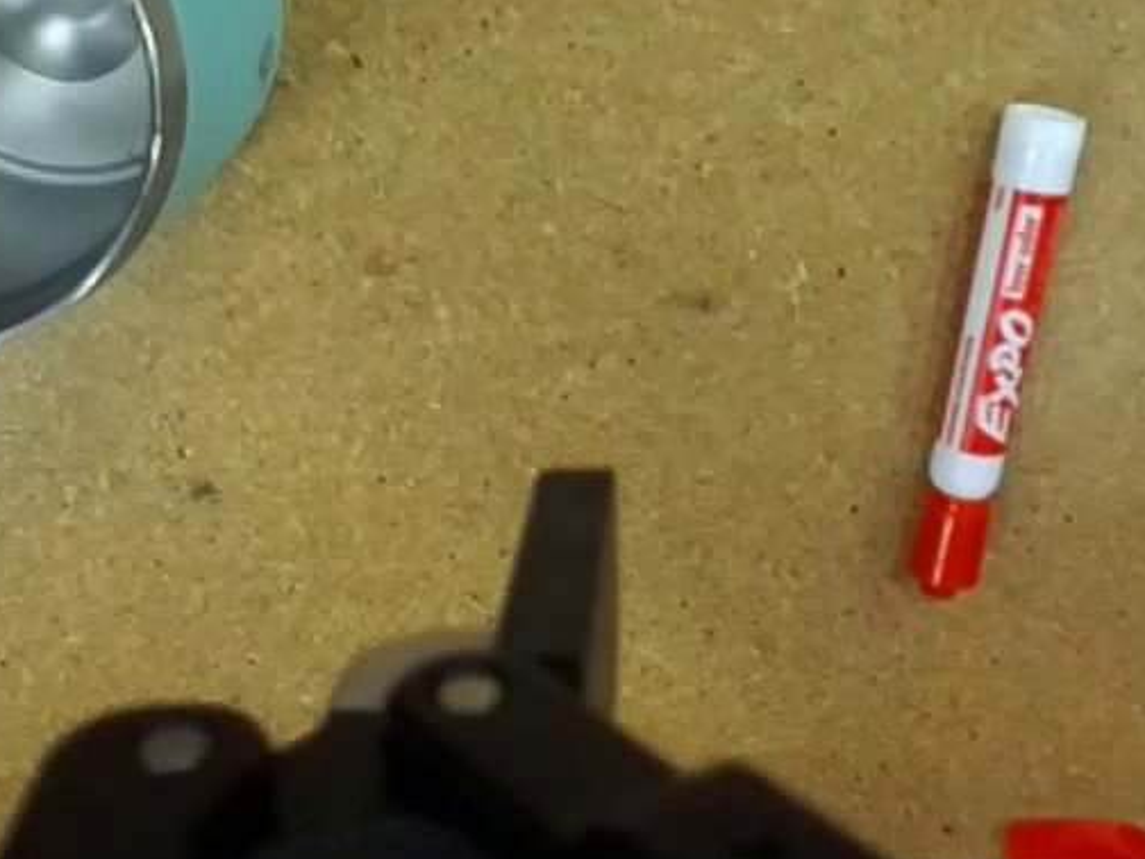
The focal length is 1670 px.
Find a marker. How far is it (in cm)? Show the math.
Location: (1034, 160)
Edge pixels: (929, 597), (1048, 107)
Size in the image = sqrt((1048 - 929)^2 + (597 - 107)^2) = 504 px
Physical size ≈ 12.0 cm
Distance from the camera = focal length * physical size / size in the image = 1670 * 12.0 / 504 = 39.8 cm
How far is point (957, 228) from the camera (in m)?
0.39
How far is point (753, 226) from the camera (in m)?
0.38
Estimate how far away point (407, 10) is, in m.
0.36
